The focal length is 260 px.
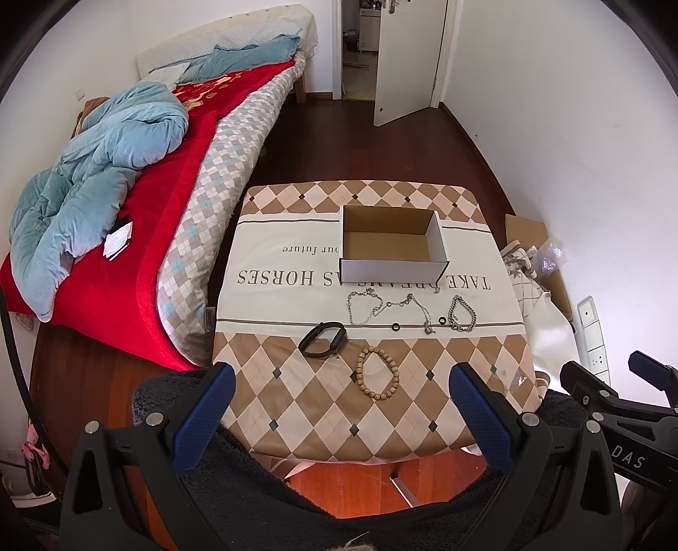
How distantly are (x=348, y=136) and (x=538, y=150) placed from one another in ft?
3.782

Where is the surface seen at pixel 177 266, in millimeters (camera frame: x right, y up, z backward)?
(-334, 43, -455)

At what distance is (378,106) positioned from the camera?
1429mm

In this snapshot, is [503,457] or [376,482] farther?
[376,482]

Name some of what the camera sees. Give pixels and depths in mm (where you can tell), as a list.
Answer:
- wooden bead bracelet [378,373]
- thick silver chain bracelet [462,313]
- red blanket [139,237]: 447 mm
- thin silver chain [365,302]
- black wristband [323,339]: 411 mm
- diamond-pattern cloth [296,402]: 362 mm

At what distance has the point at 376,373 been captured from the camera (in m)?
0.385

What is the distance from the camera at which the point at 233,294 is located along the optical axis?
0.448m

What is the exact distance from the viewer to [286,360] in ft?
1.293

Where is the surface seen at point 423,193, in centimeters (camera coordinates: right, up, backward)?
(19.8, 22.8, -57.7)

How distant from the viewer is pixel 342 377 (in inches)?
15.03

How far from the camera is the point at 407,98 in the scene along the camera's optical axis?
154.5 cm

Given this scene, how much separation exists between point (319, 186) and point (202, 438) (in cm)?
58.8

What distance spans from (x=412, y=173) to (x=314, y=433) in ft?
4.486

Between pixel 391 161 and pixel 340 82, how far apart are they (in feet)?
3.549

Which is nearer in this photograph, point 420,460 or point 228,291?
point 228,291

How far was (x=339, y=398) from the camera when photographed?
36.6 cm

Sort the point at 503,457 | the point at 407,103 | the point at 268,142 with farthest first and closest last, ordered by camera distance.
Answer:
1. the point at 407,103
2. the point at 268,142
3. the point at 503,457

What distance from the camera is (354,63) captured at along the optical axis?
2.576 m
